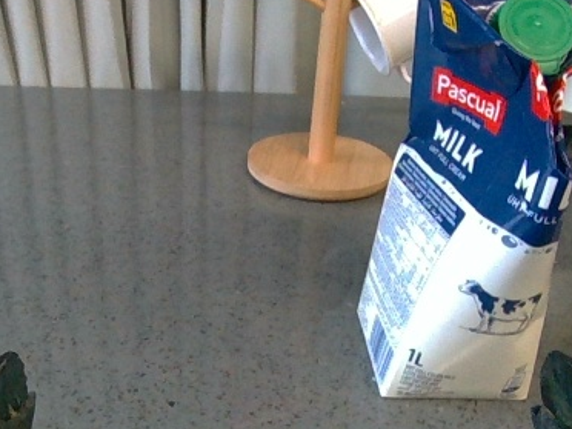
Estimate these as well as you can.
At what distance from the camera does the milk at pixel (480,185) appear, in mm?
260 millimeters
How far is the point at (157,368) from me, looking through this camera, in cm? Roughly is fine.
31 centimeters
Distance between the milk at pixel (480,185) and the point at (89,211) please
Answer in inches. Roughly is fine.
12 inches
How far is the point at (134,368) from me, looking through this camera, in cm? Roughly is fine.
31 centimeters
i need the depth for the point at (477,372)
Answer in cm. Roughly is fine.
29 centimeters
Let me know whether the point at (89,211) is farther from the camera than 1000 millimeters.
no
